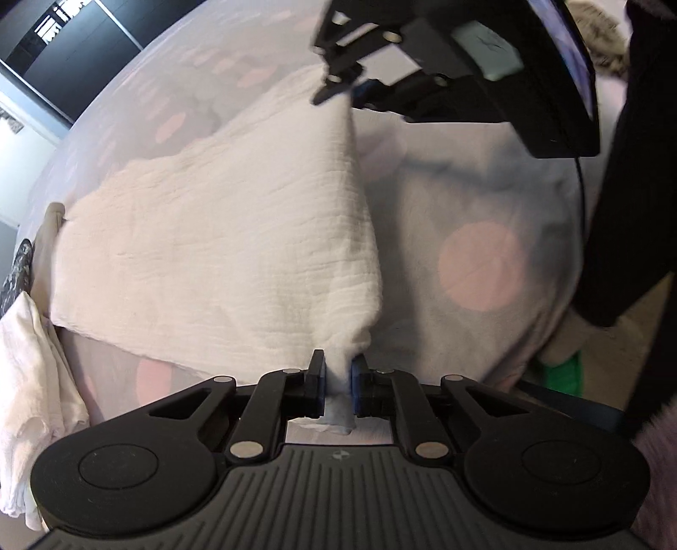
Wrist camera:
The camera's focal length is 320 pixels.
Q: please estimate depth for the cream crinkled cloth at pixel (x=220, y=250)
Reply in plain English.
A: 254 mm.
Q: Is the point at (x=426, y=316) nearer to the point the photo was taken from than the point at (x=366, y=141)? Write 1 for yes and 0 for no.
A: 1
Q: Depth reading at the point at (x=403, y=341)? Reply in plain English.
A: It's 220 mm away.
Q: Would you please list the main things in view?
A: Two black grippers, cream cloth, dotted grey covering, folded white fabric.
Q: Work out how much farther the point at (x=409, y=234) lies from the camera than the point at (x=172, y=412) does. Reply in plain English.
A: 168 mm.
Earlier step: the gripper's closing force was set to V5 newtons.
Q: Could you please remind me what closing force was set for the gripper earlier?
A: The gripper's closing force was set to V5 newtons.
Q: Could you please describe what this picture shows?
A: A black gripper in the foreground pinches one corner of a cream crinkled cloth while another black gripper holds it near the top, above a grey covering with pink dots.
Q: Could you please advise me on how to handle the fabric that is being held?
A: Please keep a gentle but secure grip on its corners and move slowly so that it doesn't slip or bunch up.
